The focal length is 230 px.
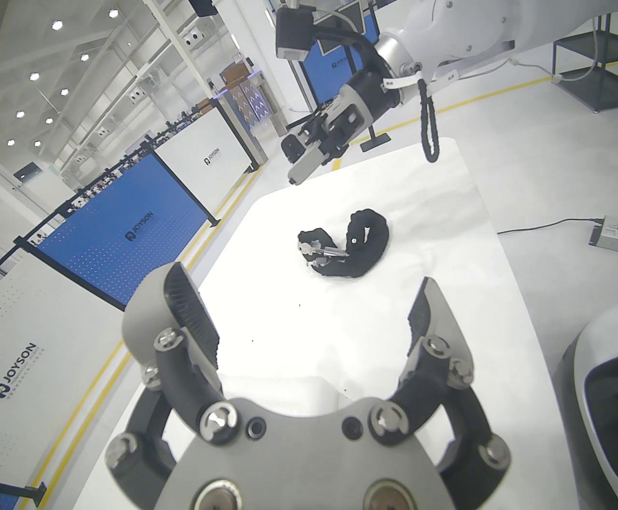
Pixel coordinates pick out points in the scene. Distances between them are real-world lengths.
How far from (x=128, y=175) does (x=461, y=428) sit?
9.731 ft

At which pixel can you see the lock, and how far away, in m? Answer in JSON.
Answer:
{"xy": [361, 243], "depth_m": 0.360}

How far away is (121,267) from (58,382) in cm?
104.9

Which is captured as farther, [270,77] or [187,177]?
[270,77]

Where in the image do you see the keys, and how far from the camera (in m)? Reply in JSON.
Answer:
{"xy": [315, 248], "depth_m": 0.370}

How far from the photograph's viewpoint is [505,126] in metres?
1.464

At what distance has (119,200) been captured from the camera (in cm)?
216.0

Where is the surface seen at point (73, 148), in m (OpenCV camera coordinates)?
(-4.627, -2.308, 4.320)

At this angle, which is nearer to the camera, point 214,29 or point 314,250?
point 314,250

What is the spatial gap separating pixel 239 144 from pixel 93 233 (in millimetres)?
2325

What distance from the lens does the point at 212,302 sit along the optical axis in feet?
1.564

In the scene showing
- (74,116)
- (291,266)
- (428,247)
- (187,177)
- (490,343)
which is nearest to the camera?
(490,343)

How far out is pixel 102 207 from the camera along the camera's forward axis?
203.6cm

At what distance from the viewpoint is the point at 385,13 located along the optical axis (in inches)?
97.39

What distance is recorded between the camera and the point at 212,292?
1.634ft

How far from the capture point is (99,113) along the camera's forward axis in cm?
429.5

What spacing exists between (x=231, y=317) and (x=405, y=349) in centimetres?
29.0

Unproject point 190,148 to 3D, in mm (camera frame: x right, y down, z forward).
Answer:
(-1408, -1430, 2858)

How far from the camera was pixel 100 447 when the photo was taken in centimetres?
139.1
